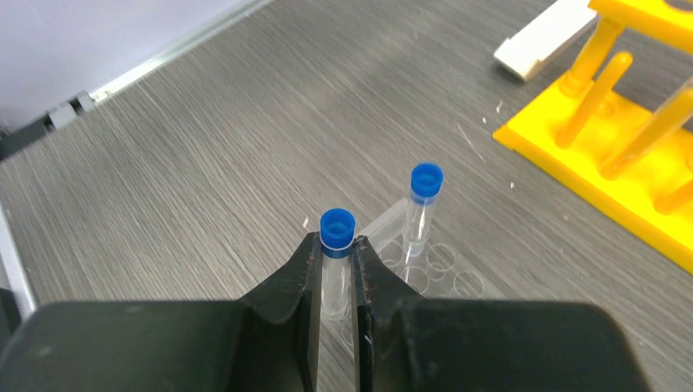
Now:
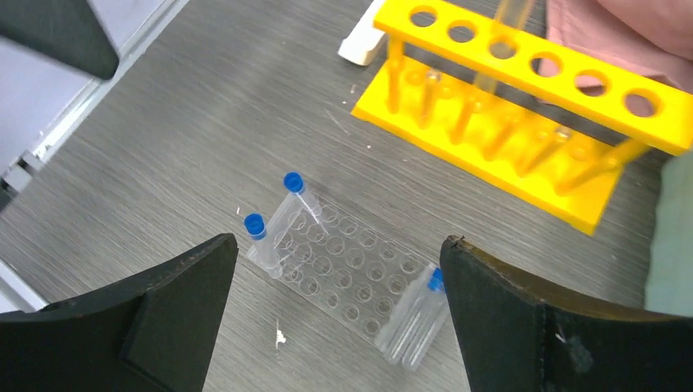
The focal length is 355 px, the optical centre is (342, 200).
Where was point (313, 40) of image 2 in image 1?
[454, 40]
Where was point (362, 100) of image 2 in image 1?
[515, 120]
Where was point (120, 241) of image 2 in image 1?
[141, 218]
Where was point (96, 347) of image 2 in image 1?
on the gripper
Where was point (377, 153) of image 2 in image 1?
[523, 198]
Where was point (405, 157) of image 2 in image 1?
[567, 213]
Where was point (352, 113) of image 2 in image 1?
[495, 135]
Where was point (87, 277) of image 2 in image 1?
[85, 253]
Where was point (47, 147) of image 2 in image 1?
[108, 93]
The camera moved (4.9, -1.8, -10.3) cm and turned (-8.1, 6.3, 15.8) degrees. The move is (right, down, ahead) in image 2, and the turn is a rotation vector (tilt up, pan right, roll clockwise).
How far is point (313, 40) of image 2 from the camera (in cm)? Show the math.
Match in image 1: (454, 40)
Lens distortion: small
With the camera's turn undone = (454, 40) rotated by (8.1, -6.3, -15.8) degrees = (363, -41)
Parallax in y = -41 - 40 = -81 px
Pixels from centre = -41 - 200 = -241 px
Depth = (focal length * move down - pixels from centre * move ahead) / parallax = (355 * (-1.8) - (-241) * (-10.3)) / (-81) = (-639 - 2482.3) / (-81) = -3121.3 / (-81) = 38.5 cm
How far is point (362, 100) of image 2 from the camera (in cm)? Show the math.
Match in image 1: (515, 120)
Lens distortion: small
With the camera's turn undone = (515, 120) rotated by (8.1, -6.3, -15.8) degrees = (442, 30)
Parallax in x = 442 - 362 = 80 px
Pixels from centre = 442 - 342 = 100 px
Depth = (focal length * move right - pixels from centre * move ahead) / parallax = (355 * 4.9 - 100 * (-10.3)) / 80 = (1739.5 - (-1030)) / 80 = 2769.5 / 80 = 34.6 cm
